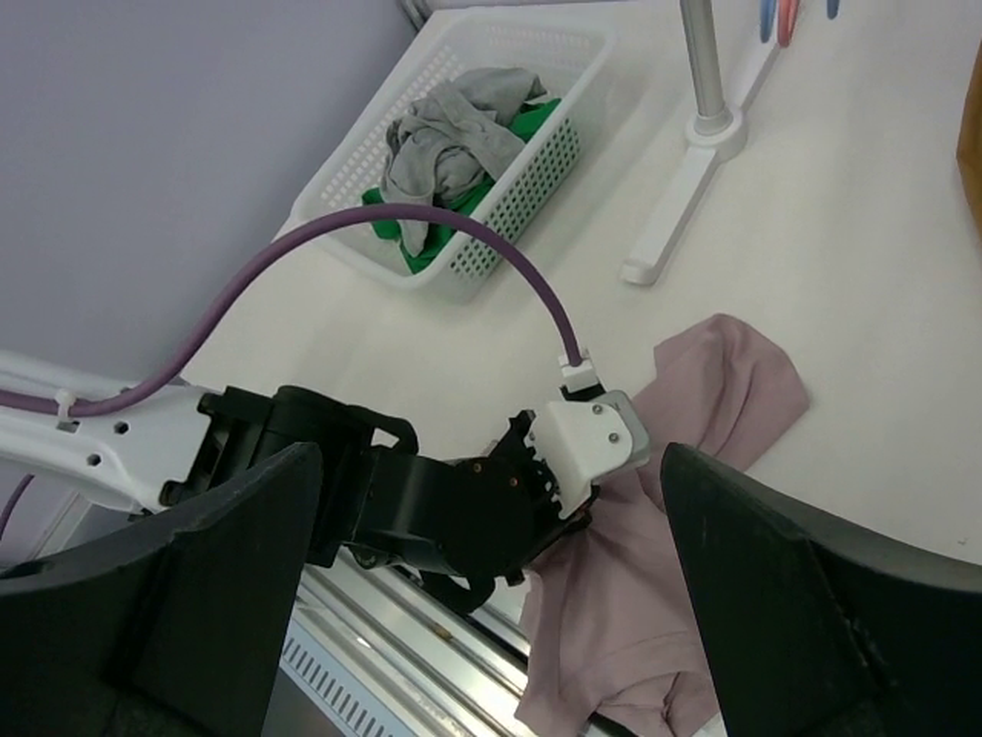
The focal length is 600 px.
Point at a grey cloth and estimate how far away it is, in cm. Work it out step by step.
Pixel: (451, 138)
Edges: (434, 88), (481, 178)
Size in pixels = √((481 - 434)² + (178 - 88)²) = 102 px
Actual size ≈ 10.6 cm
Depth = focal length × actual size / size in pixels = 600 × 10.6 / 102 = 62.4 cm
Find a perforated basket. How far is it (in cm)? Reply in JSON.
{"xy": [568, 54], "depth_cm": 65.2}
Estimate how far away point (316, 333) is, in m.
0.743
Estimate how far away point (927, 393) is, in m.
0.430
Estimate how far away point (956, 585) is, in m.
0.061
